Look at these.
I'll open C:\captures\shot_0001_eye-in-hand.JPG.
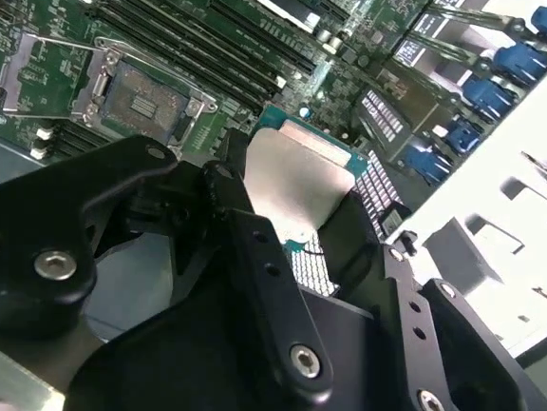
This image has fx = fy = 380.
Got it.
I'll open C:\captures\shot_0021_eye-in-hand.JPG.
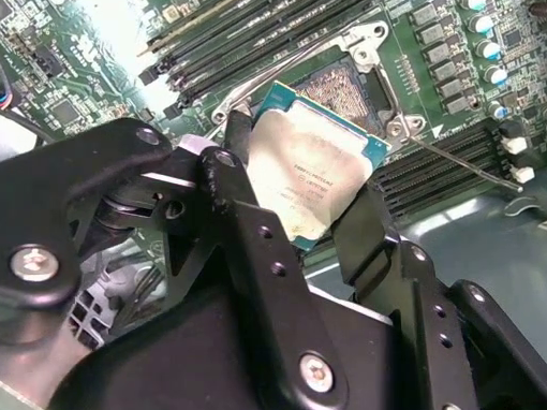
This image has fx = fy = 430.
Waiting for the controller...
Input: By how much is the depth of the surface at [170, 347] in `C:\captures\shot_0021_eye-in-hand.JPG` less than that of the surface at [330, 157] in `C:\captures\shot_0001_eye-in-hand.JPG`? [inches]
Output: 2.9in
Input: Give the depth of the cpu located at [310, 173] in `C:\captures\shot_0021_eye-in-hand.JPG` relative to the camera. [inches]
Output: 5.6in
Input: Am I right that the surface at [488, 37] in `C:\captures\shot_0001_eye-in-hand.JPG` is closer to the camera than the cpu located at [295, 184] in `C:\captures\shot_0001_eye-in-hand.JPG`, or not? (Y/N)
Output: N
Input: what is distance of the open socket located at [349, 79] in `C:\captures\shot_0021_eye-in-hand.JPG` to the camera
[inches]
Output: 8.7in
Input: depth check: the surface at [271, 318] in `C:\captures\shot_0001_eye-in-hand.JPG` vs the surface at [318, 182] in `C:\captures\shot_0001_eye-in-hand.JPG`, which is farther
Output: the surface at [318, 182] in `C:\captures\shot_0001_eye-in-hand.JPG`
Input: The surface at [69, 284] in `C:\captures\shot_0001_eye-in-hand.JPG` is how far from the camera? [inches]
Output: 2.3in
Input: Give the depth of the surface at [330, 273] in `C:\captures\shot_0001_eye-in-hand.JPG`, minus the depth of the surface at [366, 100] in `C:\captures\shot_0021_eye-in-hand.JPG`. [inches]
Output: -3.6in
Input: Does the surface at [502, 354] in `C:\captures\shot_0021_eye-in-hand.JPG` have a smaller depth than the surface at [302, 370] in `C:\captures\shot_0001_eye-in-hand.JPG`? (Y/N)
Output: N
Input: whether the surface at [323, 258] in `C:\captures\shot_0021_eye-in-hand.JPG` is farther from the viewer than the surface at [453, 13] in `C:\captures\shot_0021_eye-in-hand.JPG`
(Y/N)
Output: Y
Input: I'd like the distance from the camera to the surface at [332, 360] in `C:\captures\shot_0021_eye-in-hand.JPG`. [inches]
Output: 2.6in
